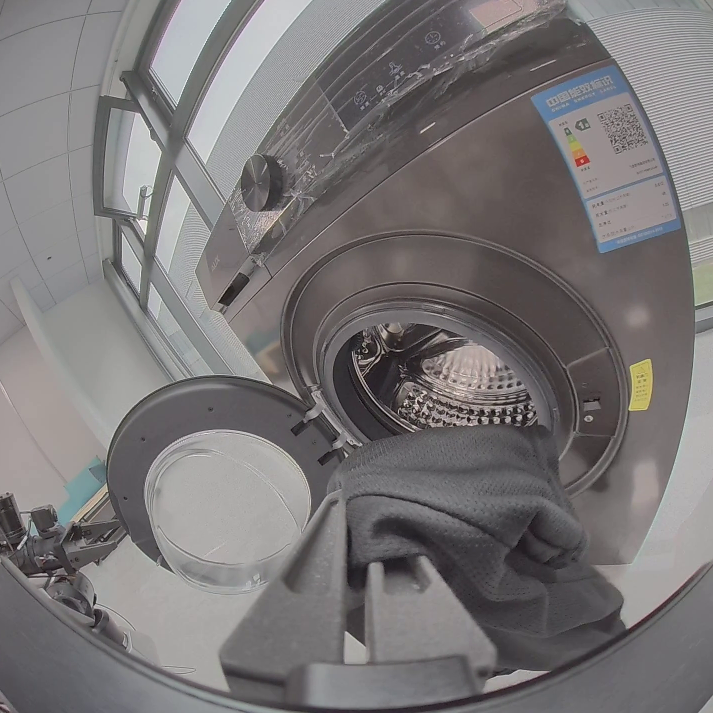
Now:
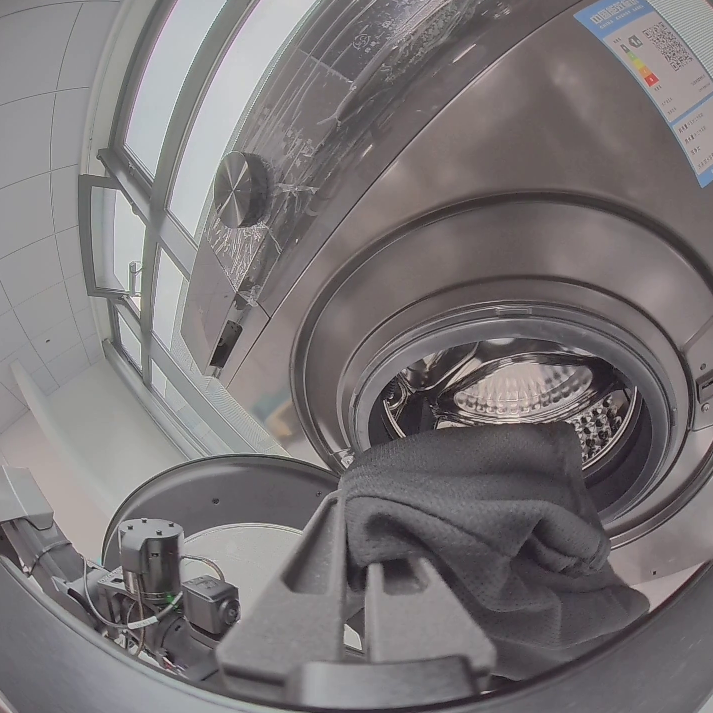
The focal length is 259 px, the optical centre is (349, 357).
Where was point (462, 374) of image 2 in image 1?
[430, 344]
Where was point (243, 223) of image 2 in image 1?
[261, 209]
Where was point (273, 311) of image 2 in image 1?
[275, 272]
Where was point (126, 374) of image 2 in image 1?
[123, 295]
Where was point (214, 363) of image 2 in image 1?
[222, 301]
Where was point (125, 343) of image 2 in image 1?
[126, 264]
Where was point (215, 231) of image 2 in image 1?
[238, 206]
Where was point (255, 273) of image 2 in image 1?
[265, 243]
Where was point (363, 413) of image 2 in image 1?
[330, 357]
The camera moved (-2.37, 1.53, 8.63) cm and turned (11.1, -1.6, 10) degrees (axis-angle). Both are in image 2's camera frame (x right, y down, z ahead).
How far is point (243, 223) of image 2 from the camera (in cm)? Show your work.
Same point in image 1: (261, 209)
Lens distortion: too large to triangulate
Estimated depth ≈ 17.3 cm
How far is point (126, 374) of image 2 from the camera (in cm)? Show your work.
Same point in image 1: (123, 295)
Lens distortion: too large to triangulate
Estimated depth ≈ 299.2 cm
